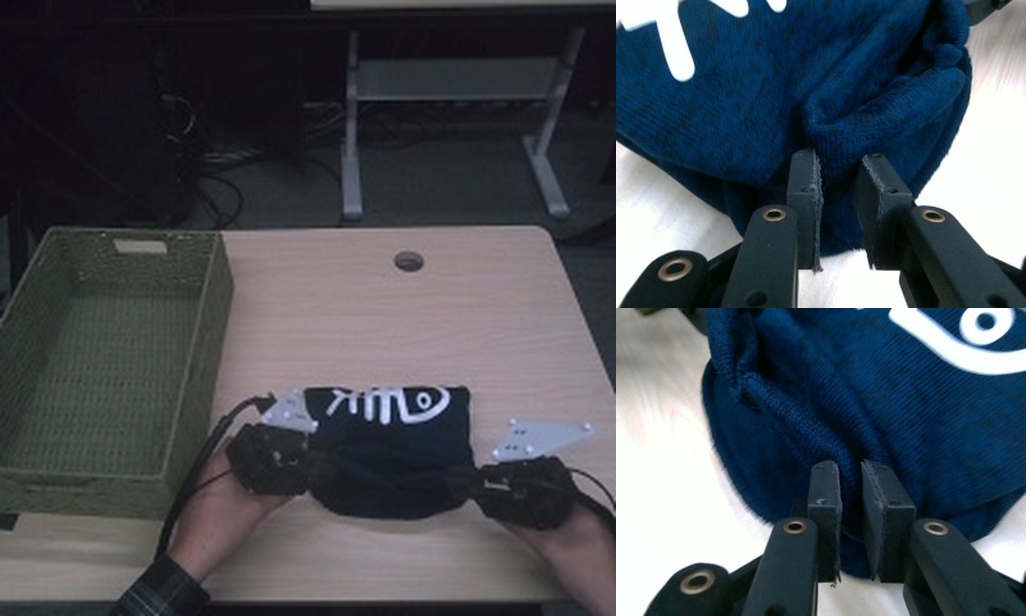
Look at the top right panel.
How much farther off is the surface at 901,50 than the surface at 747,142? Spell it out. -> four centimetres
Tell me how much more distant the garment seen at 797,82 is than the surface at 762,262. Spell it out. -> seven centimetres
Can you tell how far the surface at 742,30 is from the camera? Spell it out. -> eleven centimetres
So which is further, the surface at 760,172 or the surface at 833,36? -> the surface at 833,36
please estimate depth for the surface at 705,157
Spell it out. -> nine centimetres
